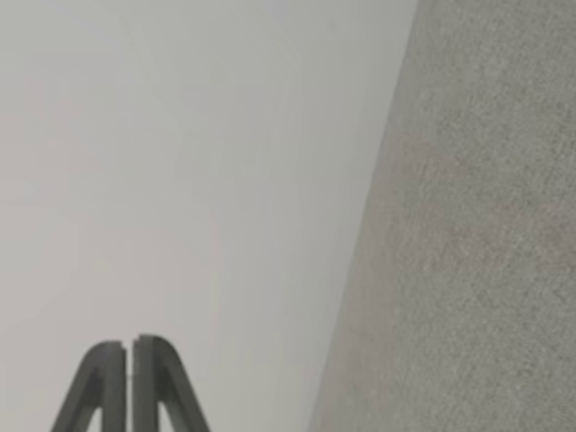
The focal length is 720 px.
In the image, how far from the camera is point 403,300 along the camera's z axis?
1.227 ft

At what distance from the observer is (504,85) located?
0.964ft

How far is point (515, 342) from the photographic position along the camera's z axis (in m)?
0.27

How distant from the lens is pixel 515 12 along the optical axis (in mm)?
292

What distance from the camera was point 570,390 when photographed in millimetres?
241

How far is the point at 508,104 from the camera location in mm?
290

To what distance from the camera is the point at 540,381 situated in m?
0.26
